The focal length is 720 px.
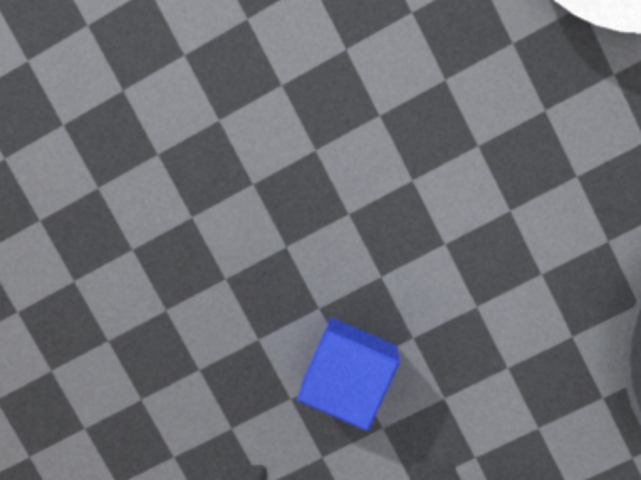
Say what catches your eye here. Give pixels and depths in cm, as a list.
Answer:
- block (349, 375): 32.8 cm

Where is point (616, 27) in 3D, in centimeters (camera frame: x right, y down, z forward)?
(12.7, -9.1, 31.6)

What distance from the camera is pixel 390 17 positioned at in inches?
13.85

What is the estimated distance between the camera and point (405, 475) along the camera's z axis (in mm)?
368

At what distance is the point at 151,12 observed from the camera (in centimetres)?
35.8

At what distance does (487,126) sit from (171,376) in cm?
20.4

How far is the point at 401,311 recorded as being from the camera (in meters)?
0.361

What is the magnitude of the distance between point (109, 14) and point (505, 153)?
8.08 inches

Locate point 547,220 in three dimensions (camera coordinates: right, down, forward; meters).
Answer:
(0.112, -0.009, 0.354)

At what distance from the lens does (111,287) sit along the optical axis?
36.9cm

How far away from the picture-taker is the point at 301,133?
1.175 ft

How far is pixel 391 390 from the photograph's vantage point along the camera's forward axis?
0.365 metres

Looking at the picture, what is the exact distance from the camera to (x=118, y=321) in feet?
1.215
